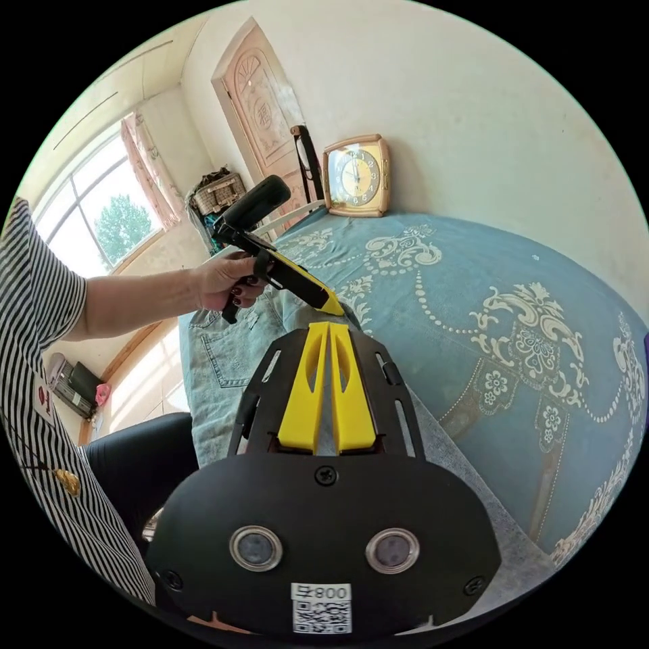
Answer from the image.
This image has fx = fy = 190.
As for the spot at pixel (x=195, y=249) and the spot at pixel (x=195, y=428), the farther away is the spot at pixel (x=195, y=249).
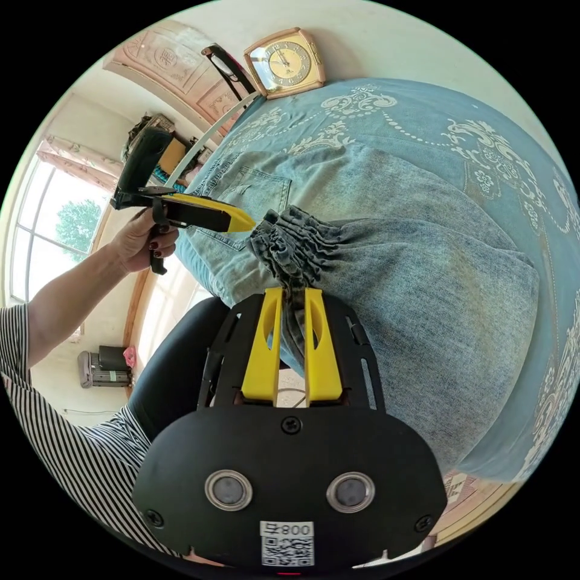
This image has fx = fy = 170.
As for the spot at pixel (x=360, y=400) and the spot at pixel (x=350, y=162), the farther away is the spot at pixel (x=350, y=162).
